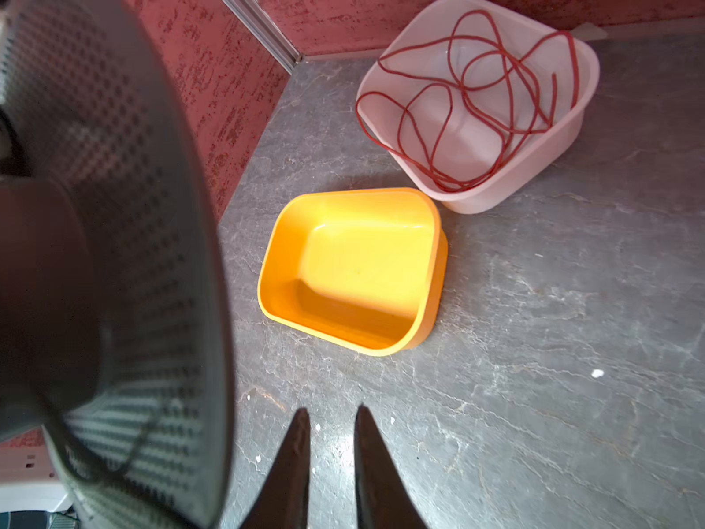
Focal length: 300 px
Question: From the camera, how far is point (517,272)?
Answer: About 0.300 meters

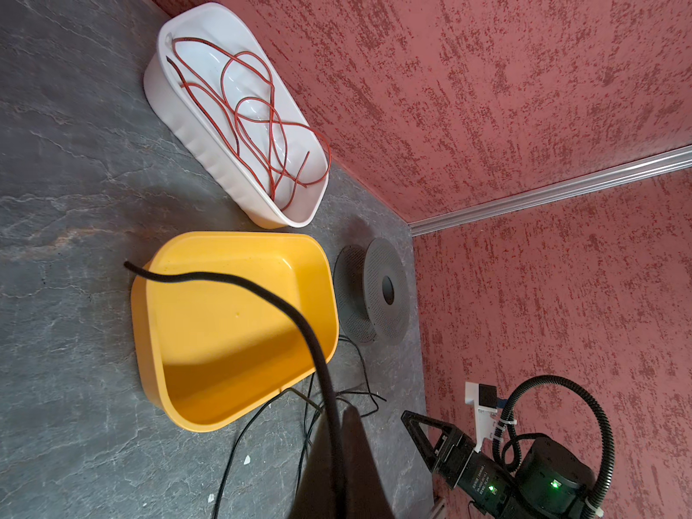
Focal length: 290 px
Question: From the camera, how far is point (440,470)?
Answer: About 0.410 meters

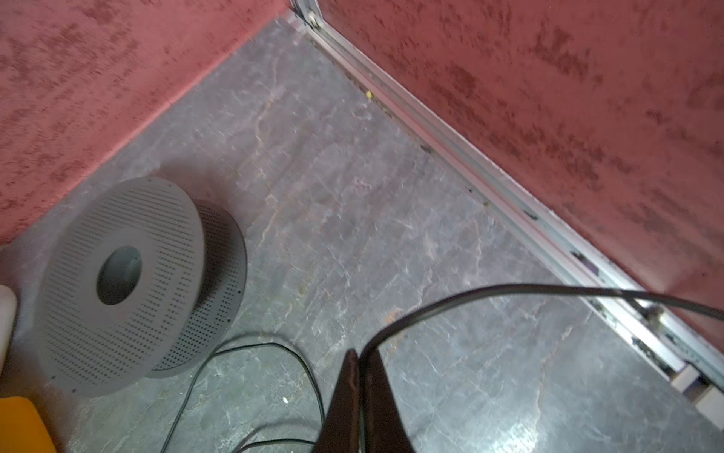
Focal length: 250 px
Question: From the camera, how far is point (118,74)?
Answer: About 0.365 meters

